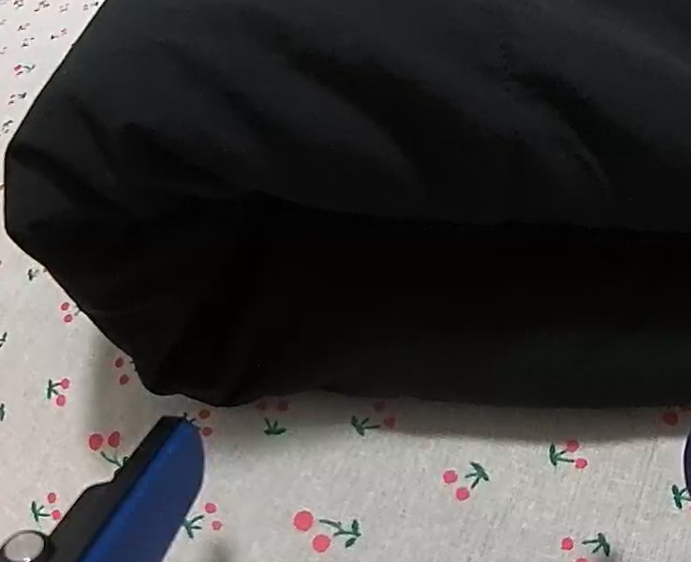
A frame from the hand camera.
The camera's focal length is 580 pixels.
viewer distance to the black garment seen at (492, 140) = 4 in
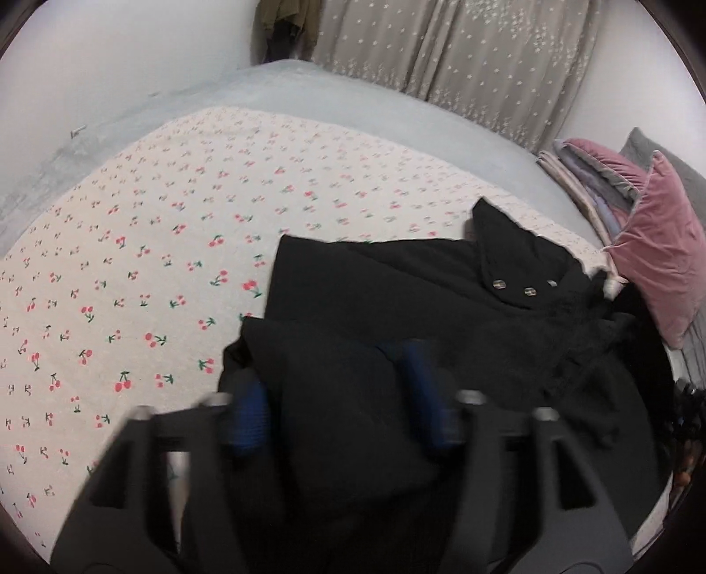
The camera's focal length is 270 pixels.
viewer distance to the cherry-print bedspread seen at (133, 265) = 7 in
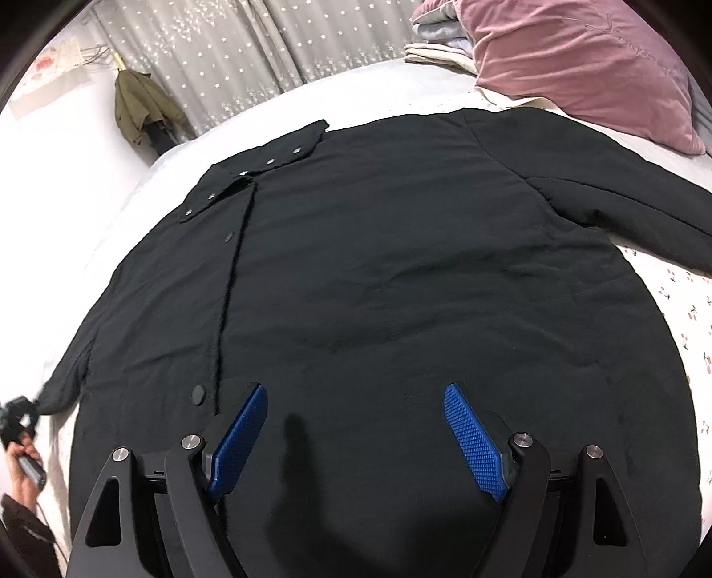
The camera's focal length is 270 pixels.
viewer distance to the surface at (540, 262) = 5 in
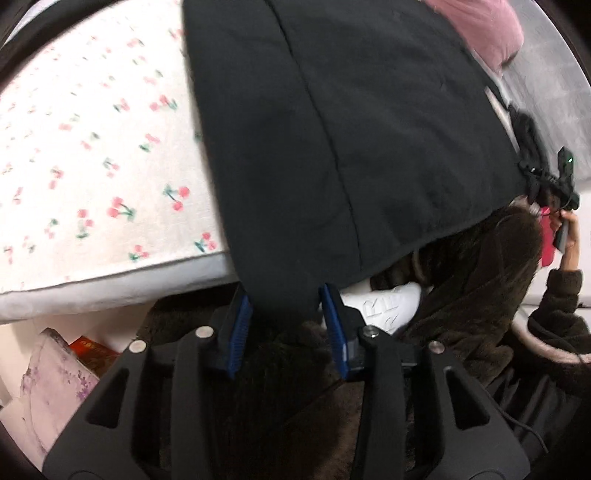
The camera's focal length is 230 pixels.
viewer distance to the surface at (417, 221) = 6 in
